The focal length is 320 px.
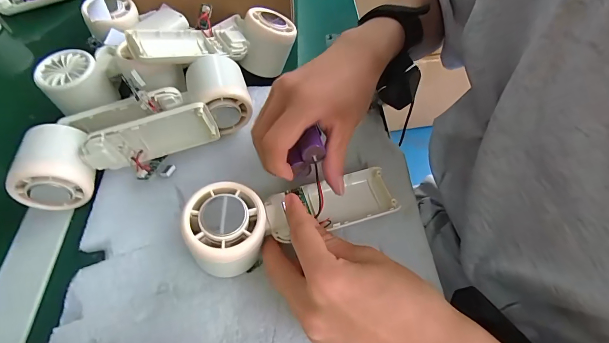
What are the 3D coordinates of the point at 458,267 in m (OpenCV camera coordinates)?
(0.153, 0.095, 0.317)

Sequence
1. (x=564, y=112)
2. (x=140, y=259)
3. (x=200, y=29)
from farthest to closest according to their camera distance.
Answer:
(x=200, y=29), (x=140, y=259), (x=564, y=112)

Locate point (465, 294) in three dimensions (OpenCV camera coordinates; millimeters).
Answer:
(124, 95, 247)

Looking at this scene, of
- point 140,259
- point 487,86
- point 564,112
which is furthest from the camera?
point 487,86

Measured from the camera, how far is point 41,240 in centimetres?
27.0

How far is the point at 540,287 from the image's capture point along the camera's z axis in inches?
8.91

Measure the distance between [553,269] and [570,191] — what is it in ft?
0.188

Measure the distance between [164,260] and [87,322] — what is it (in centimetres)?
6.3

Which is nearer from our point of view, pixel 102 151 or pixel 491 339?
pixel 491 339

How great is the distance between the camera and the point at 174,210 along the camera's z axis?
28.0 centimetres

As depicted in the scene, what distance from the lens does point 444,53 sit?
37.9 centimetres

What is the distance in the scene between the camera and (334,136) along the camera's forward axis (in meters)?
0.243

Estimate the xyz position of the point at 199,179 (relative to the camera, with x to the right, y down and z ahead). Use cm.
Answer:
(-9.8, 0.7, 30.1)

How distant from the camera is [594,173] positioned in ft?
0.652

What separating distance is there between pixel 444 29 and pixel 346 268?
0.305 metres

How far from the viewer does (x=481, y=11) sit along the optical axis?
10.44 inches

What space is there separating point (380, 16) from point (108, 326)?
338 mm

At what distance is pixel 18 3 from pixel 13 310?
0.423m

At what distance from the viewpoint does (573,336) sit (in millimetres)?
224

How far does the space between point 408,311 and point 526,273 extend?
12.5 centimetres

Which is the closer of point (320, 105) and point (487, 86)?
point (320, 105)

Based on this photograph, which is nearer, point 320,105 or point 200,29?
point 320,105

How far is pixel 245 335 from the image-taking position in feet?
0.738
